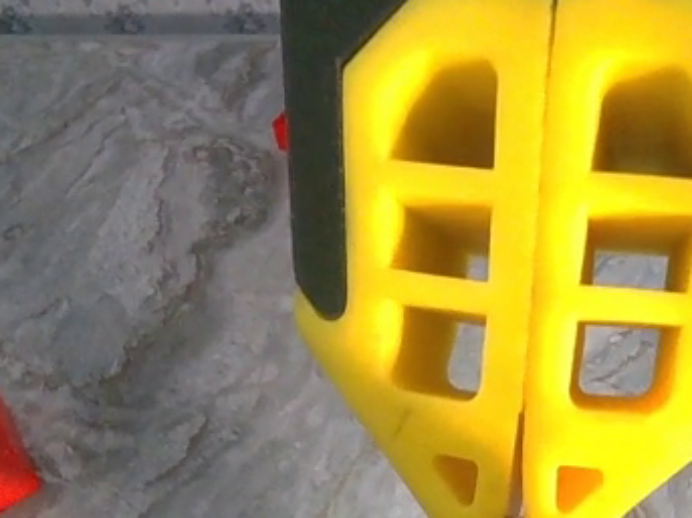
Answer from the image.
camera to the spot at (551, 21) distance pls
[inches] The spot at (551, 21) sits about 2.8 inches away.
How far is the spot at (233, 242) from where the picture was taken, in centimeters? It's roughly 45.7 centimeters from the lens.
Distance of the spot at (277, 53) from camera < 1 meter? Yep
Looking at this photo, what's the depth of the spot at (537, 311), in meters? About 0.076 meters from the camera.
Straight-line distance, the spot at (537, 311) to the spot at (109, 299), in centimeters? The distance is about 38.8 centimeters.
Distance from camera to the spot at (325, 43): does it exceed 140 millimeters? Nope
